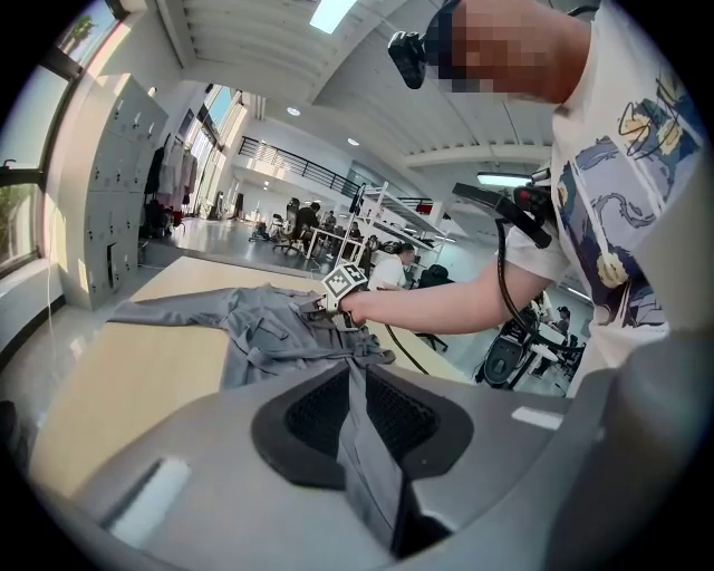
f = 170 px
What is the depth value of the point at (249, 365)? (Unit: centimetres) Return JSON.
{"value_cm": 28.4}

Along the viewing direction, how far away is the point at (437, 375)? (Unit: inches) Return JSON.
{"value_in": 18.8}

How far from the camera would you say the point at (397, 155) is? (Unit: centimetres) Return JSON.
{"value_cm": 255.1}

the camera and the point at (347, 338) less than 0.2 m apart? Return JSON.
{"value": false}

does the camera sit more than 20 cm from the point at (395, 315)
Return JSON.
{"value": true}

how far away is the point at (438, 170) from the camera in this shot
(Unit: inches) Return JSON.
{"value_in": 102.3}

